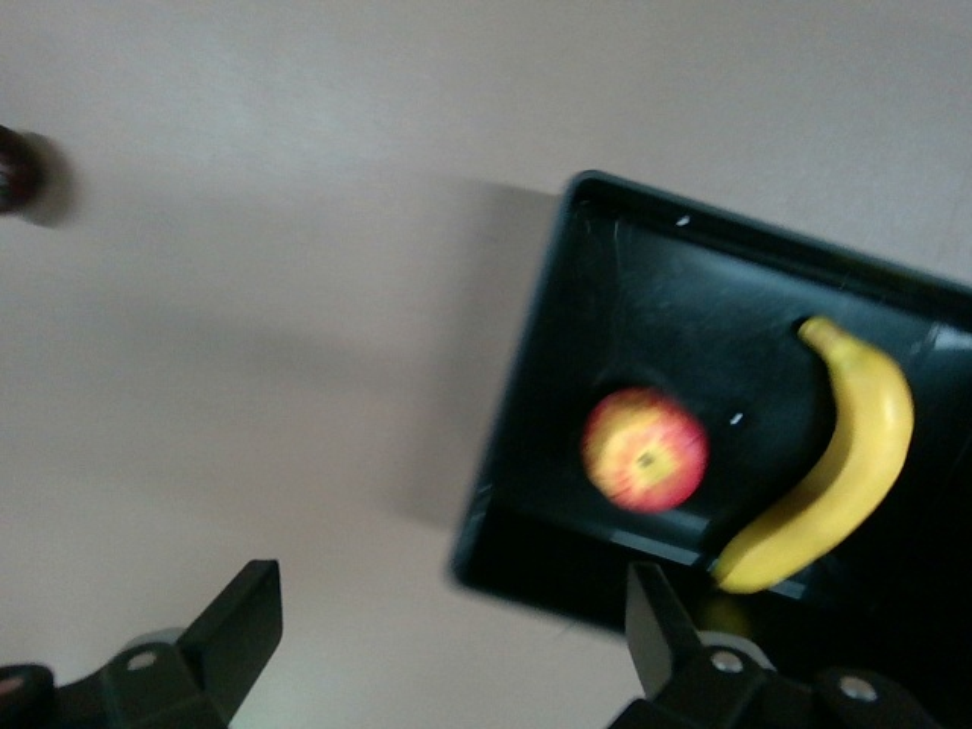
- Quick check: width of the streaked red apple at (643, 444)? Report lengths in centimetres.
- 7.6 centimetres.
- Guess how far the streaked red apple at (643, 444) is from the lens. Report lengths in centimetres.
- 34.3 centimetres.
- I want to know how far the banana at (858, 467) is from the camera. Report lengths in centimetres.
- 36.1 centimetres.
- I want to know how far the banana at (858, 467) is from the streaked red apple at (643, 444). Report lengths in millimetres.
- 141 millimetres.
